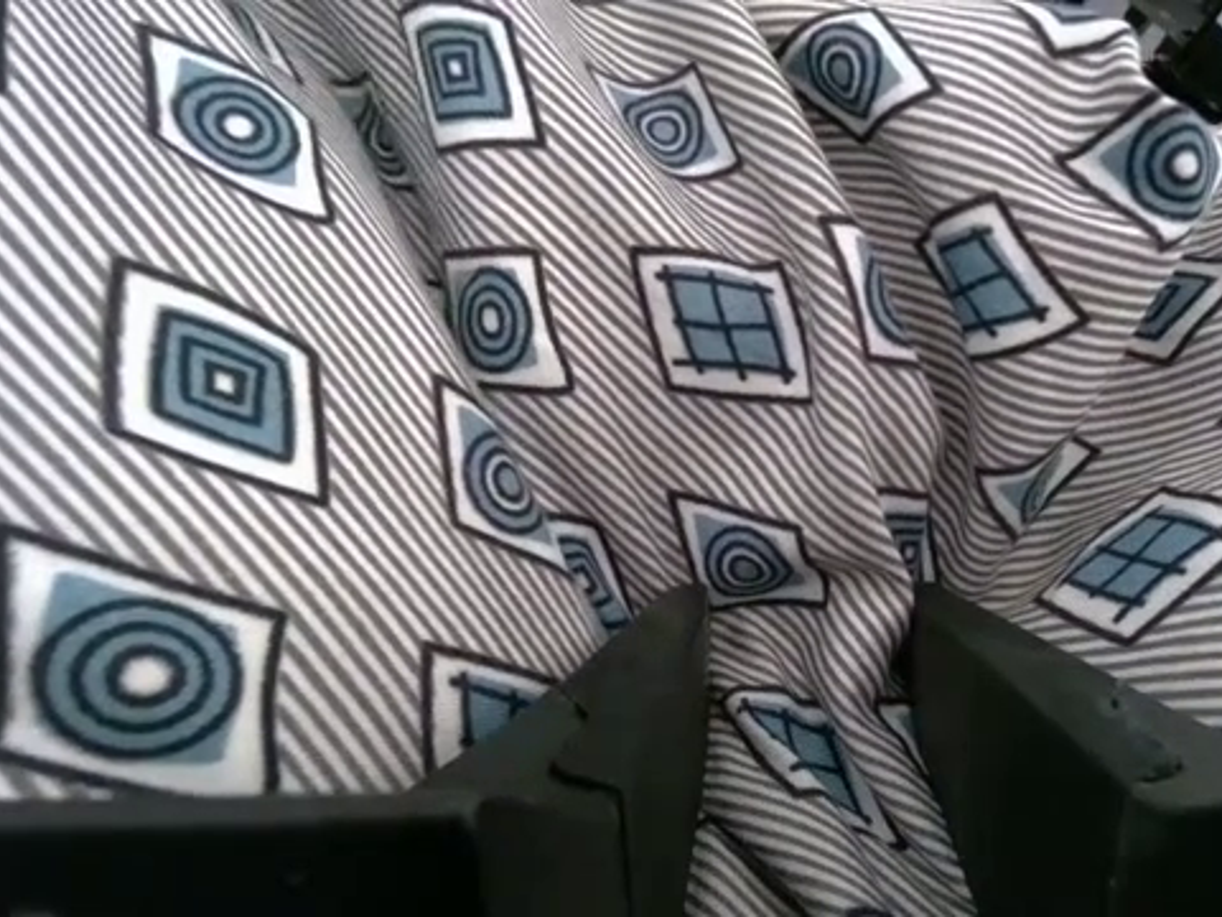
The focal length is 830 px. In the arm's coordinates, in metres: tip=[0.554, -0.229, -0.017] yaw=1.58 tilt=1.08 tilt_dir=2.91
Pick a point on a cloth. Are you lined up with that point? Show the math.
Cloth: pixel (482, 317)
Going straight down, the gripper lands at: (806, 610)
Gap right in the image ≈ -0.049 m
Gap up in the image ≈ 0.022 m
Image right, in the arm's axes = (cos(yaw), sin(yaw)) = (cos(1.58), sin(1.58)) = (-0.009, 1.000)
Image up, in the arm's axes = (-sin(yaw), cos(yaw)) = (-1.000, -0.009)
Move = gap right * image right + gap up * image up = -0.049 * (-0.009, 1.000) + 0.022 * (-1.000, -0.009) = (-0.022, -0.049) m
New position = tip + move = (0.554, -0.229) + (-0.022, -0.049) = (0.532, -0.278) m
Distance to move = sqrt((-0.022)^2 + (-0.049)^2) = 0.054 m
Lined up (within 0.02 m)? 0.054 >= 0.02, so no
